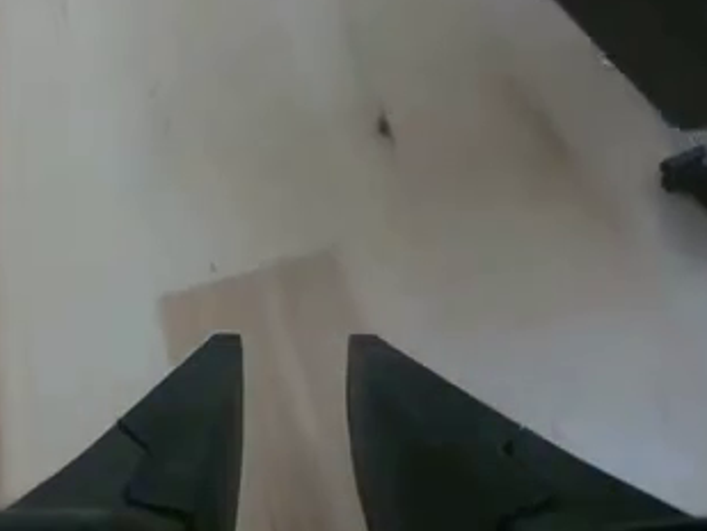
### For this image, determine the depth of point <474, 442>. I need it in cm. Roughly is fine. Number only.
7

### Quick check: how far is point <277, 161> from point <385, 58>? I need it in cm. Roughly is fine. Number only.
4

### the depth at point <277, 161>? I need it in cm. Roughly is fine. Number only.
16

